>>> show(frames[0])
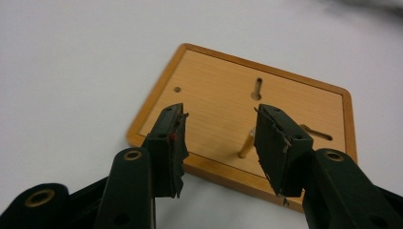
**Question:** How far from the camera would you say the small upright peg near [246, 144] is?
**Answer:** Depth: 6.1 in.

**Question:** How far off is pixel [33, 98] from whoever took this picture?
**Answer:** 7.3 in, roughly.

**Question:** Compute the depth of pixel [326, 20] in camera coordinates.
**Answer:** Approximately 11.8 in.

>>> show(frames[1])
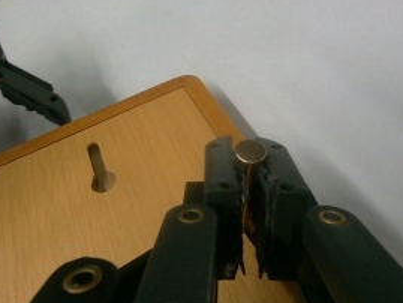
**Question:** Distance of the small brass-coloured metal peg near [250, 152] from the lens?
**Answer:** About 3.4 in from the camera.

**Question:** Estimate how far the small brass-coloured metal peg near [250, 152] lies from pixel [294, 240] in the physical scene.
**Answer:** The distance is about 1.0 in.

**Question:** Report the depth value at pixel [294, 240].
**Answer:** It's about 3.0 in away.

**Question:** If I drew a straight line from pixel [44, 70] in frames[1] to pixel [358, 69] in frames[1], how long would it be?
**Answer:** ~9.0 in

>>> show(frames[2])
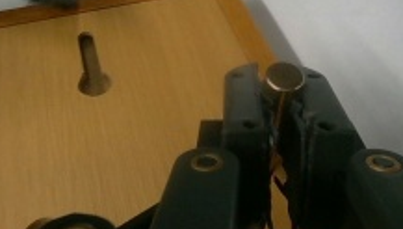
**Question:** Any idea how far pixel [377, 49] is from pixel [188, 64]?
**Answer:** Best guess: 2.5 in.

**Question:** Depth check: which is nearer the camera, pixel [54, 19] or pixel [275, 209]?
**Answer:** pixel [275, 209]

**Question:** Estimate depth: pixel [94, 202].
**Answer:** The camera is 4.1 in from pixel [94, 202].

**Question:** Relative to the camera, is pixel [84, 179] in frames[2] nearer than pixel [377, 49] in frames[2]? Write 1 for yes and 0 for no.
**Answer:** 1

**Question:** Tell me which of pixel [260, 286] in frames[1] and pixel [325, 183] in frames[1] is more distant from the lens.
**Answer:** pixel [325, 183] in frames[1]

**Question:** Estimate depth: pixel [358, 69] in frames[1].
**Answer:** I'd estimate 5.9 in.

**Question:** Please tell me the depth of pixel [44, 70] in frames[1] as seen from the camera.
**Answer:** 10.3 in.

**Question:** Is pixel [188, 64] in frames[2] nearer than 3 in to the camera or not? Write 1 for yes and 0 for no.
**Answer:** 0

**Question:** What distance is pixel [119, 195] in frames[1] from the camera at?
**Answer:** Pixel [119, 195] in frames[1] sits about 4.6 in away.

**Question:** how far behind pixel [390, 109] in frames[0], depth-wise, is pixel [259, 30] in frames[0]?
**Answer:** Around 2.3 in, I think.

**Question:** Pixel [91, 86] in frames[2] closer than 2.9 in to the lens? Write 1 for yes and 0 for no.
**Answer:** 0

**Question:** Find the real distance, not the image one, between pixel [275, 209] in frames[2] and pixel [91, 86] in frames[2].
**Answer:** Straight line: 2.7 in.

